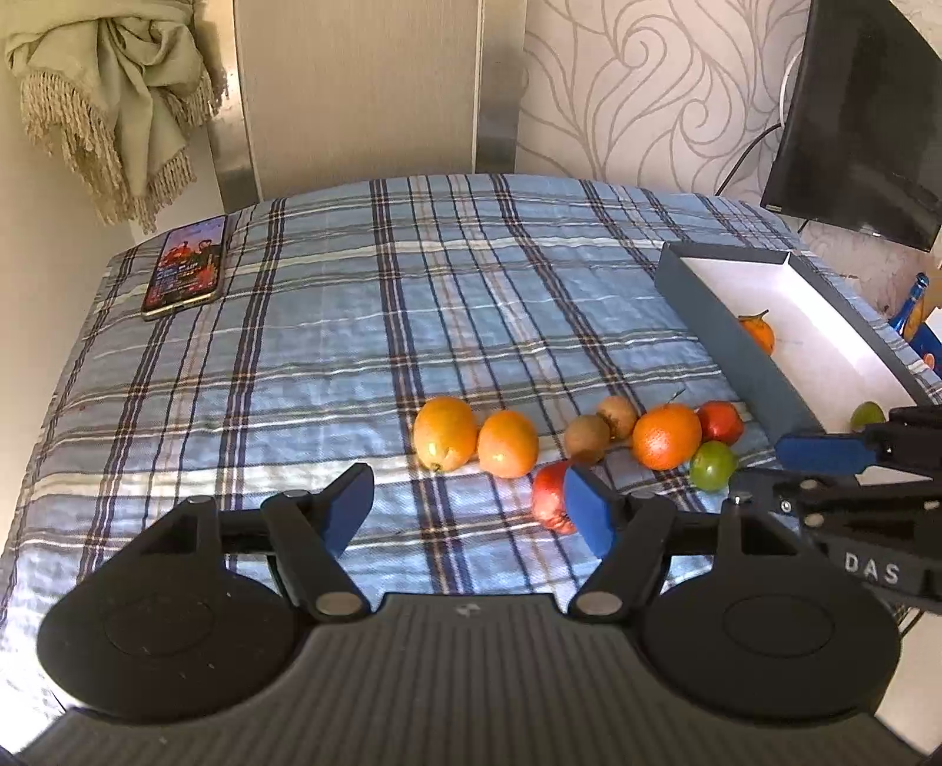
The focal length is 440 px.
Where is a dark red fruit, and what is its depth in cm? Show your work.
Position in the image: (551, 495)
Edge pixels: (548, 464), (552, 531)
Apparent span = √((552 - 548)² + (531 - 464)²) = 67 px
Real span ≈ 3.0 cm
Distance = focal length · real span / apparent span = 440 · 3.0 / 67 = 19.7 cm
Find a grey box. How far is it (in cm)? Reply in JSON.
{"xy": [735, 366], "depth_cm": 25.6}
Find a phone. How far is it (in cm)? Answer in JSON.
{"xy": [185, 274], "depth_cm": 32.9}
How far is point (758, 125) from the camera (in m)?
0.556
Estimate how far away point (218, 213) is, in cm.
48.5
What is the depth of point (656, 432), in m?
0.205
